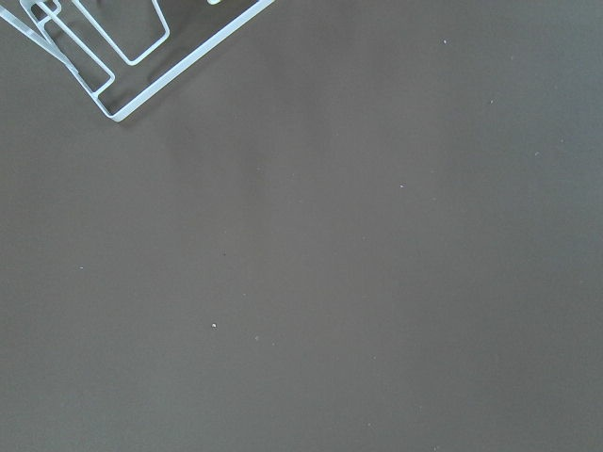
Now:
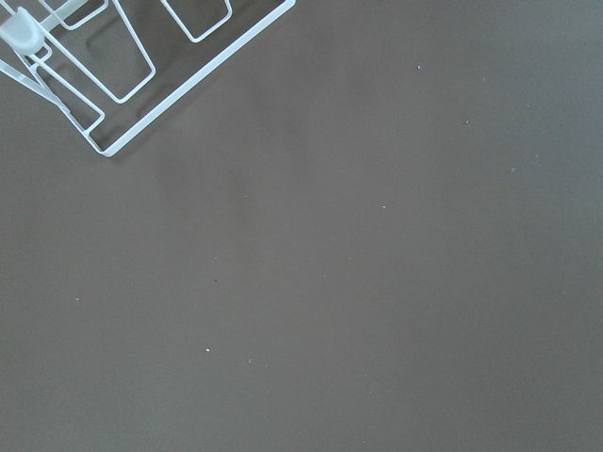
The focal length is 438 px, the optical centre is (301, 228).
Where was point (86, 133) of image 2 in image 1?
[94, 95]
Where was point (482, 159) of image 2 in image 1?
[506, 141]
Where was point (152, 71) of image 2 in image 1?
[166, 32]
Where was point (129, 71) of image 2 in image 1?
[142, 31]
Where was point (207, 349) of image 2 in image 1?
[214, 325]
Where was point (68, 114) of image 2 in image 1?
[76, 74]
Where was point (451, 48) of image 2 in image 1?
[480, 23]
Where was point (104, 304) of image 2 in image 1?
[108, 274]
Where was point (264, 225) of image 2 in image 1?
[276, 200]
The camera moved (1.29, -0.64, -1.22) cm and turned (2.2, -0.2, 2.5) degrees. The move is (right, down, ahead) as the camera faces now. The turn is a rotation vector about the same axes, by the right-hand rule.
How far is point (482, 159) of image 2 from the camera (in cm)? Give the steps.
Same point in image 1: (506, 141)
Lens distortion: small
Without the rotation = (506, 141) rotated by (-2.2, 0.2, -2.5) degrees = (503, 149)
Disparity in x = 503 − 482 = 21 px
Pixels from centre = 503 − 301 = 202 px
Depth = (focal length × move right − pixels from centre × move ahead) / disparity = (438 × 1.29 − 202 × (-1.22)) / 21 = (565.02 − (-246.44)) / 21 = 811.46 / 21 = 38.6 cm
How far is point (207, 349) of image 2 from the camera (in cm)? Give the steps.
Same point in image 1: (214, 325)
Lens distortion: small
Without the rotation = (214, 325) rotated by (-2.2, 0.2, -2.5) degrees = (219, 346)
Disparity in x = 219 − 207 = 12 px
Pixels from centre = 219 − 301 = -82 px
Depth = (focal length × move right − pixels from centre × move ahead) / disparity = (438 × 1.29 − (-82) × (-1.22)) / 12 = (565.02 − 100.04) / 12 = 464.98 / 12 = 38.7 cm
